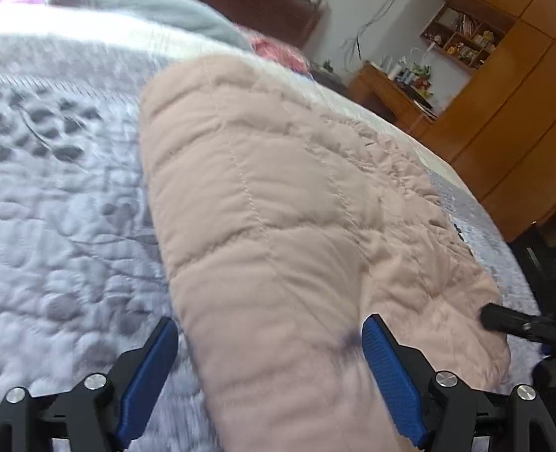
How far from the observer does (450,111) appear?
181.8 centimetres

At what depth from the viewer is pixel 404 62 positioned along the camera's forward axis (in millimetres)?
2518

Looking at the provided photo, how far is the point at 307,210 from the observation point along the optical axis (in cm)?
13.7

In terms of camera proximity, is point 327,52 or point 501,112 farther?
point 327,52

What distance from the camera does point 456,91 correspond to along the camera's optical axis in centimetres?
232.8

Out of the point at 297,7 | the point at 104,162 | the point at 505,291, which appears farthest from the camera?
the point at 297,7

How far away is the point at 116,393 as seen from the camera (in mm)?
64

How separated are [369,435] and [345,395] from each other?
1.9 centimetres

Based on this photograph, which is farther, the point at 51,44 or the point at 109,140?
the point at 51,44

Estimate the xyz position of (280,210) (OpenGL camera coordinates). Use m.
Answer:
(0.001, 0.007, -0.131)

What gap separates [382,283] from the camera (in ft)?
0.443

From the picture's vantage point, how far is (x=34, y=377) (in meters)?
0.091

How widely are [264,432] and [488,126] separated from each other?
2.141m

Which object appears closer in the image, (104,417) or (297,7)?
(104,417)

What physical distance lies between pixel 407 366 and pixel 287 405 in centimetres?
4.2

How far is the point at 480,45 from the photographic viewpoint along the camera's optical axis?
6.193 feet

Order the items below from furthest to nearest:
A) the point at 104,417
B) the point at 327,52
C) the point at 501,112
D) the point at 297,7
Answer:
the point at 327,52 > the point at 297,7 > the point at 501,112 > the point at 104,417

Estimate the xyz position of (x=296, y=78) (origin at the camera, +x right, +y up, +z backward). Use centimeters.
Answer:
(3.9, 30.1, -57.0)

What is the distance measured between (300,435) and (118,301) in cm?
11.2

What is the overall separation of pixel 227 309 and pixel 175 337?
0.023m

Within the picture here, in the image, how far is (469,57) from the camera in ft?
6.578

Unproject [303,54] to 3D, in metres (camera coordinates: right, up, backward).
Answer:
(0.241, 1.563, -2.443)

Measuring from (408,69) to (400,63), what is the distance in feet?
0.485
